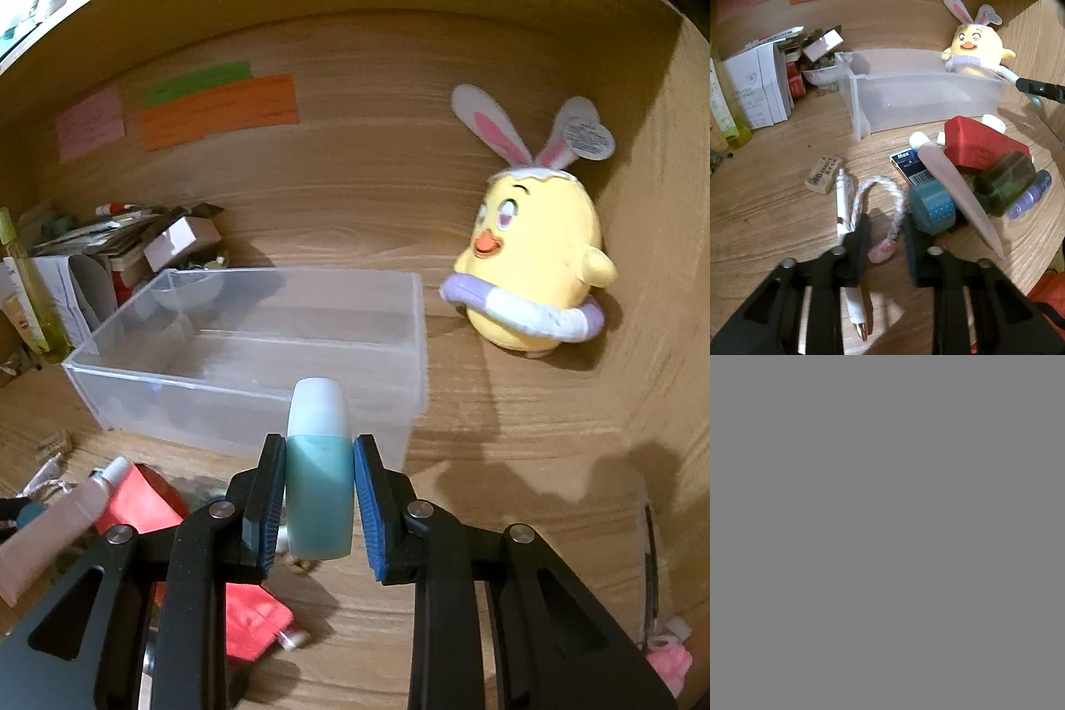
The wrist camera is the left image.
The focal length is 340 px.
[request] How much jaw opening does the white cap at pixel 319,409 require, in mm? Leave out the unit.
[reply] 22
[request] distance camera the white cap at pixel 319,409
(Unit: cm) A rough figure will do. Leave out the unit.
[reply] 13
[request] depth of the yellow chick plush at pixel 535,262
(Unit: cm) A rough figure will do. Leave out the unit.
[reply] 22
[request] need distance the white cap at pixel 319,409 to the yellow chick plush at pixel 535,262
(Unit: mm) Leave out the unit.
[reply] 216
